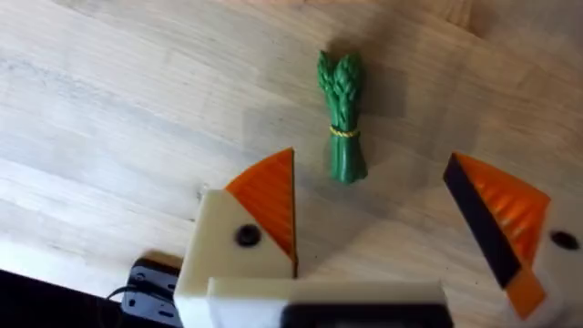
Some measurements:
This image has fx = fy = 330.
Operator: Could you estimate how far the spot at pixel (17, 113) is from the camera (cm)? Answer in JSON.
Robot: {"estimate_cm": 26.1}
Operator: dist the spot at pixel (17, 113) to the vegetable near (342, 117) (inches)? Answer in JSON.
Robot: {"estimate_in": 9.9}
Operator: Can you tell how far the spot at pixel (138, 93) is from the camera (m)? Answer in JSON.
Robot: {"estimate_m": 0.254}
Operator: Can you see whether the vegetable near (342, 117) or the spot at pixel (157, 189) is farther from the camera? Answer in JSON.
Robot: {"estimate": "spot at pixel (157, 189)"}
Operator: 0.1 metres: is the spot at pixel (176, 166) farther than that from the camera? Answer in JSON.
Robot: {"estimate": true}
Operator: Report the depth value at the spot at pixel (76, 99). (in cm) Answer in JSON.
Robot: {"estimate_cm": 25.6}
